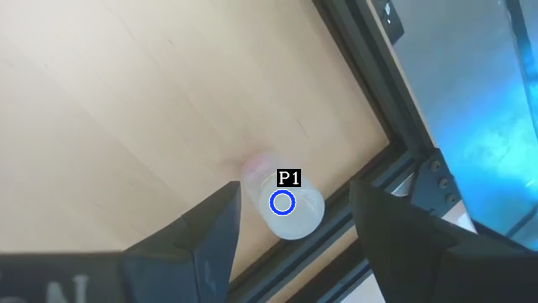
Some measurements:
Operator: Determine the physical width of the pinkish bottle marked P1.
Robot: 3.0 cm
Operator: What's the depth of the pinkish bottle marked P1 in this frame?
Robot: 13.8 cm
